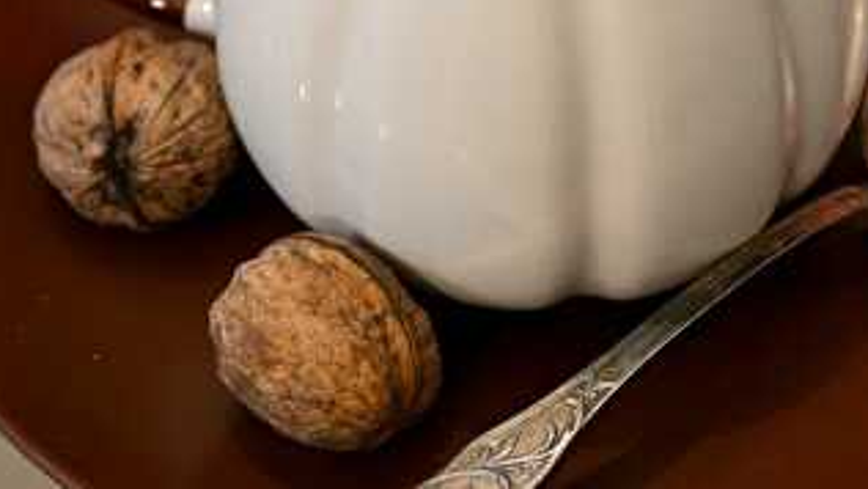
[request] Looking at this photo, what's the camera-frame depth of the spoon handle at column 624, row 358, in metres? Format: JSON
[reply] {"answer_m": 0.471}
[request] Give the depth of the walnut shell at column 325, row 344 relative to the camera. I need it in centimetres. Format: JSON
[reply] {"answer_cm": 46.0}
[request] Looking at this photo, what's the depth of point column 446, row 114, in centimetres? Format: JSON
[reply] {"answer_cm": 45.1}
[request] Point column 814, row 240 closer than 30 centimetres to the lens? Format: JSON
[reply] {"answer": false}
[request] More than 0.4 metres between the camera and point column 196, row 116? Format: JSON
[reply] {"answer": true}
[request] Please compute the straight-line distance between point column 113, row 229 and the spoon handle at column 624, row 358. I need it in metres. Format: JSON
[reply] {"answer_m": 0.092}
